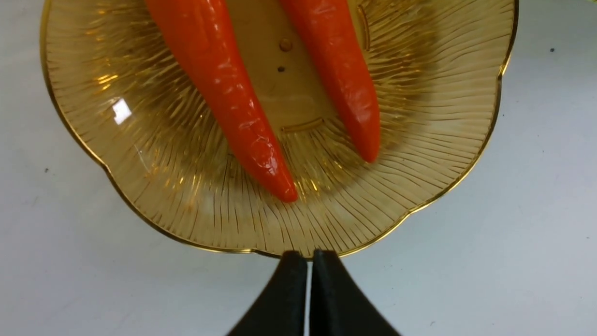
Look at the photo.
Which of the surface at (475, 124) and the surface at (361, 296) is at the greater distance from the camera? the surface at (475, 124)
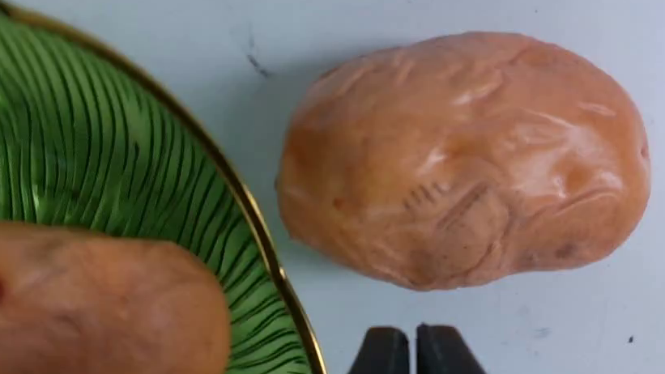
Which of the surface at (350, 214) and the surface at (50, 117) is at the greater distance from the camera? the surface at (50, 117)
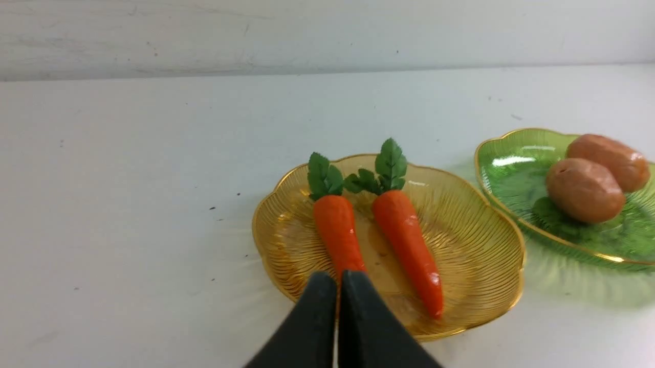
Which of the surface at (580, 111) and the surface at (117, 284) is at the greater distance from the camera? the surface at (580, 111)
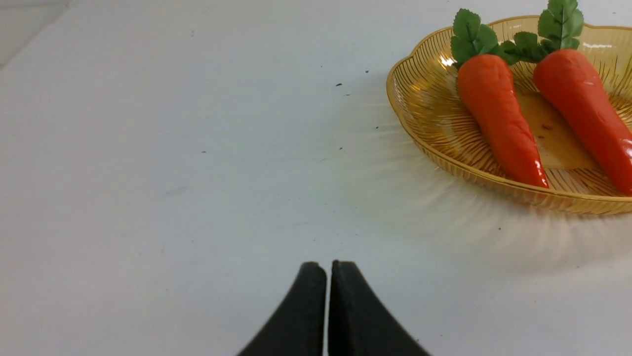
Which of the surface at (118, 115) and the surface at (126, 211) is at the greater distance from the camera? the surface at (118, 115)
